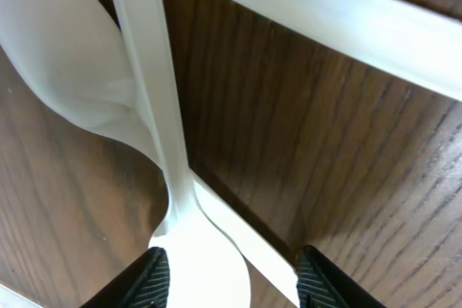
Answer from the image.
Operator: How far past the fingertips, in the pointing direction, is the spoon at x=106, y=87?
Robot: 13 millimetres from the fingertips.
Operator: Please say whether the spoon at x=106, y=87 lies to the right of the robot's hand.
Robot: no
